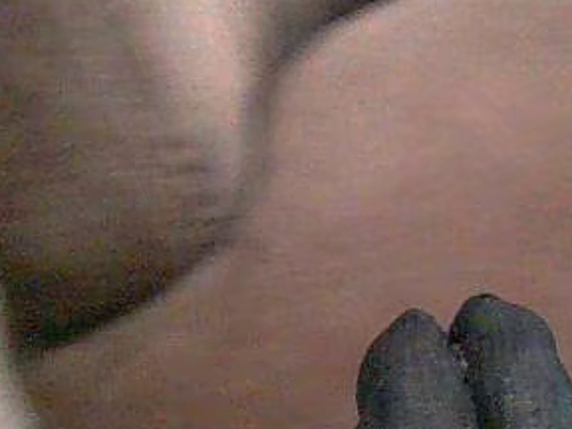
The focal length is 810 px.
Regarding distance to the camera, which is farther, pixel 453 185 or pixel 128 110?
pixel 453 185

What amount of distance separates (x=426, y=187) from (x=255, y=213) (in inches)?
3.32

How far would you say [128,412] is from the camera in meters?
0.356

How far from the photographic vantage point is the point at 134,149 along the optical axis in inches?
12.78

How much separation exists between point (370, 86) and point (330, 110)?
0.031 m

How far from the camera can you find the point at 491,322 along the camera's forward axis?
85mm

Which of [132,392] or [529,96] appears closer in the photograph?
[132,392]

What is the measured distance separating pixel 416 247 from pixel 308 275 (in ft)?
0.166

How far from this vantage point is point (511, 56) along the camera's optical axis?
484 mm

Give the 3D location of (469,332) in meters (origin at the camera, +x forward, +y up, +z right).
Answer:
(0.086, -0.013, 0.020)

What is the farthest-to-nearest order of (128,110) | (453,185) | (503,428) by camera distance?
(453,185) → (128,110) → (503,428)

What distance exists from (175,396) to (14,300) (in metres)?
0.087

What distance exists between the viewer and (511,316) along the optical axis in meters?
0.086

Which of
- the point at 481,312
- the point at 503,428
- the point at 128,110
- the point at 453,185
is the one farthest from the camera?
the point at 453,185

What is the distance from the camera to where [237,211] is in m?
0.381

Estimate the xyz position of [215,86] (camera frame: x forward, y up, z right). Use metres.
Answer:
(0.358, 0.053, -0.029)

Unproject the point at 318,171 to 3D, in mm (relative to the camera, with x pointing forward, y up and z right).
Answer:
(440, 22, 19)

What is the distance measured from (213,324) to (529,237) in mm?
146

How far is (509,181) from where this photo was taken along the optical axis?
0.378 metres

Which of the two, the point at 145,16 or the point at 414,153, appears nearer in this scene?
the point at 145,16

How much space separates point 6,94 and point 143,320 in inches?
4.85

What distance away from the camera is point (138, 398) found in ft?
1.171

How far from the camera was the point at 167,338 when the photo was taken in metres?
0.368
